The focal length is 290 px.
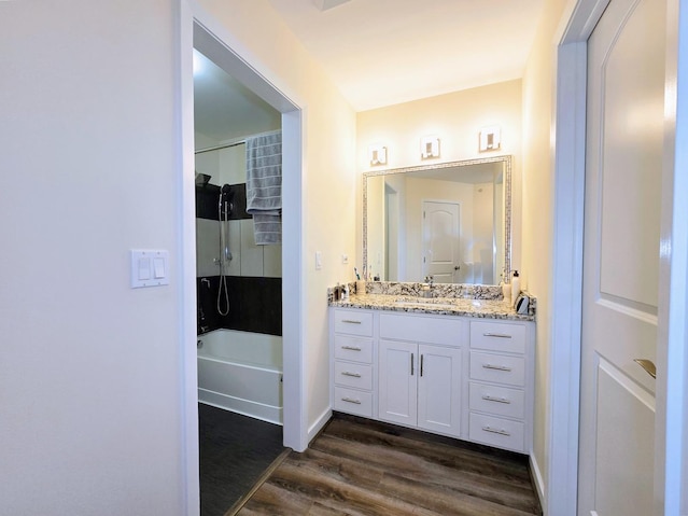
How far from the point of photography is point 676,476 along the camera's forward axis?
52 centimetres

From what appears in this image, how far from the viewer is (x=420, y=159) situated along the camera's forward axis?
2445 mm

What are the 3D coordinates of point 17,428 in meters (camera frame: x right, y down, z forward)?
(-0.73, 0.38, 0.65)

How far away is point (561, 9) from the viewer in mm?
1228

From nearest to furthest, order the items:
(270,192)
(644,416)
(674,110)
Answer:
(674,110), (644,416), (270,192)

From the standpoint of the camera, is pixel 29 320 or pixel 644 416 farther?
pixel 644 416

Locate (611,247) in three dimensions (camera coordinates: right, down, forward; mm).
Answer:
(915, -37, 993)

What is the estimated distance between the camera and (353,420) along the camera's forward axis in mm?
2182

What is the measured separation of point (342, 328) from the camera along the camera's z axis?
214 centimetres

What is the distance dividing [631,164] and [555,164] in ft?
1.25

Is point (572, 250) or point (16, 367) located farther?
point (572, 250)

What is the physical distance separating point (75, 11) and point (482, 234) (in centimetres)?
242

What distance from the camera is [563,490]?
1.24 m

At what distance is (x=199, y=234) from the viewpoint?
305 centimetres

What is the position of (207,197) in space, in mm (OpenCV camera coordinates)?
(-1484, -655, 3131)

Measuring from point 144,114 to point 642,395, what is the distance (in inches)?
66.2

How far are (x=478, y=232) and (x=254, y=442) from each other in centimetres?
224

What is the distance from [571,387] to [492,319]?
56 centimetres

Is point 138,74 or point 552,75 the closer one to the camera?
point 138,74

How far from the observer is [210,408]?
2.33m

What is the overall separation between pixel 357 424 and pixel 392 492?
2.08 feet

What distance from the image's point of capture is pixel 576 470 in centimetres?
123

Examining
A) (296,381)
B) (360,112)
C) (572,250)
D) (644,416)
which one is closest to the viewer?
(644,416)
